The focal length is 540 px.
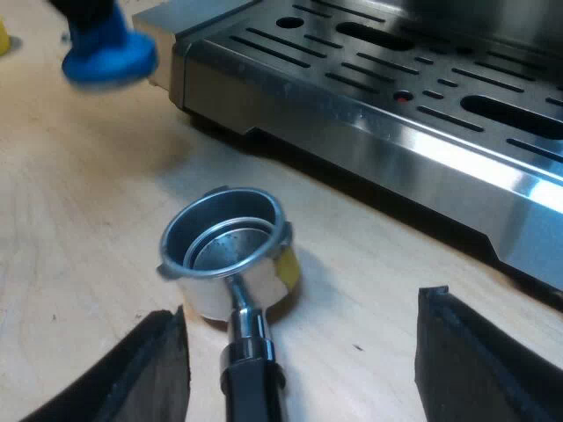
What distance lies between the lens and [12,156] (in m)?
0.360

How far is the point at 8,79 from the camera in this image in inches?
17.28

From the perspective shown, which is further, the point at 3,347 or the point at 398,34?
the point at 398,34

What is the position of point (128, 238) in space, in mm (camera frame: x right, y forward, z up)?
(-89, 299, -10)

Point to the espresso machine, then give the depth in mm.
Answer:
(369, 105), 286 mm

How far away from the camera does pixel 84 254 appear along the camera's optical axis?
0.956ft

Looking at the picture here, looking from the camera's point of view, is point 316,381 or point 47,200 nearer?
point 316,381

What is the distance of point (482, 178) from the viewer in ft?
0.805

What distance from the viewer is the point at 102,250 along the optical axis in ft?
0.962

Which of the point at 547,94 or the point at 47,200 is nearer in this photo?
the point at 547,94

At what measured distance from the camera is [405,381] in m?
0.229

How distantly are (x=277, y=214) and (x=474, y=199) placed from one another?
0.092 m

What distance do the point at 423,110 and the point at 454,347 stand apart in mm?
207

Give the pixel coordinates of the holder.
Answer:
[230,254]

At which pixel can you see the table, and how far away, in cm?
(80, 220), 31.2 cm

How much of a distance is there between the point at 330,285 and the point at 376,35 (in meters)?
0.179

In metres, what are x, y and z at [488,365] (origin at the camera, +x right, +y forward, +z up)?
(0.031, 0.084, -0.023)

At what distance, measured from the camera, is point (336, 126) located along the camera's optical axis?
0.947ft

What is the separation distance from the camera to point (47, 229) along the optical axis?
0.307 meters

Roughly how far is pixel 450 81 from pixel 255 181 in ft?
0.415
